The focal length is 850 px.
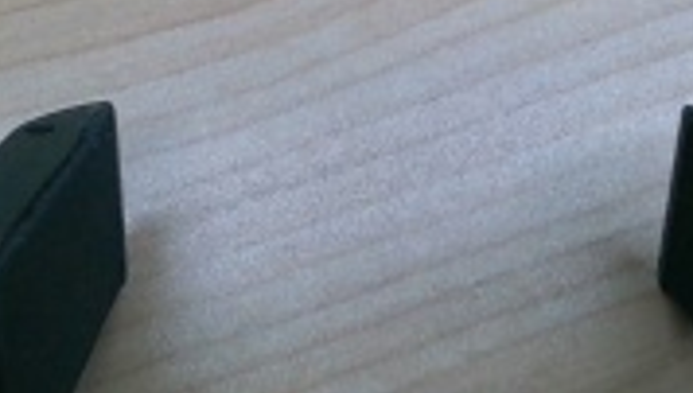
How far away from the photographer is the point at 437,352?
0.105 metres

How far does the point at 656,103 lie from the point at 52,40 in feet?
0.284

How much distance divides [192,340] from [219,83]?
0.118ft

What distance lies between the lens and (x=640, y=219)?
0.113 meters

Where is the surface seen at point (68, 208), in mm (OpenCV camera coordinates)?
(-26, 1, 77)

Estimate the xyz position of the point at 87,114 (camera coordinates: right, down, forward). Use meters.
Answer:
(-0.027, -0.008, 0.086)

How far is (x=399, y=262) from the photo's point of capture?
109mm

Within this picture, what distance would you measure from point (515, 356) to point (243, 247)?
0.036 metres

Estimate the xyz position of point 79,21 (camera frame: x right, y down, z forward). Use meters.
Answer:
(-0.039, -0.026, 0.121)

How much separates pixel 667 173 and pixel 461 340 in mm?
37

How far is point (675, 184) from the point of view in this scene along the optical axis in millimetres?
93

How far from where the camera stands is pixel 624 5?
4.95 inches

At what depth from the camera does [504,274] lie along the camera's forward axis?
109mm

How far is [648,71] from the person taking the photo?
12.1 cm

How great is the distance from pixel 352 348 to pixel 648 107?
0.054 metres

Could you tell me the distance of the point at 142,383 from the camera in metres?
0.102

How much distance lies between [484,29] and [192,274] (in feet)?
0.180

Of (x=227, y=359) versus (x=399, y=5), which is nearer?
(x=227, y=359)

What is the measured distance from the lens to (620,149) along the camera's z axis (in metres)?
0.116
